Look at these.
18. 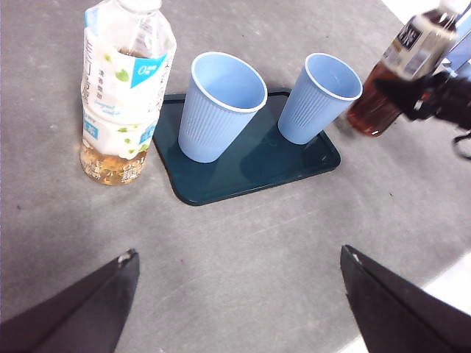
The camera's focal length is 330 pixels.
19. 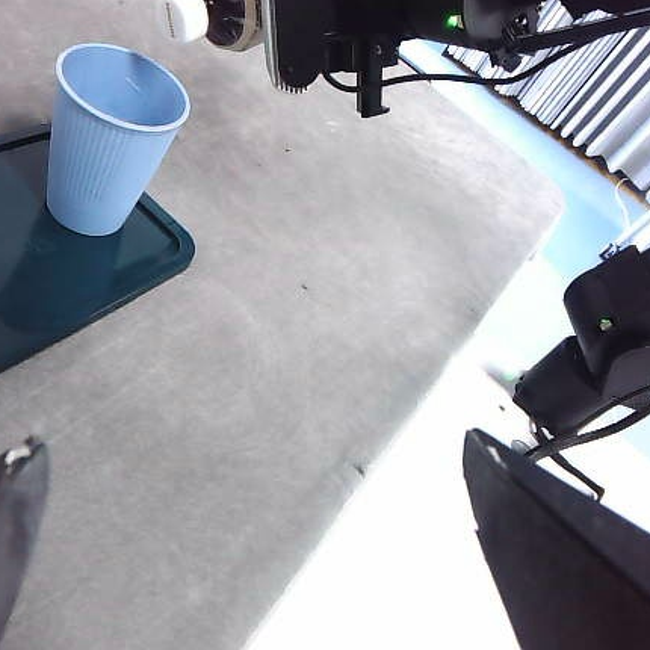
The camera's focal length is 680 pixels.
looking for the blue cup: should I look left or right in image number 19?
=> Left
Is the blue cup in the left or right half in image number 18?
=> Right
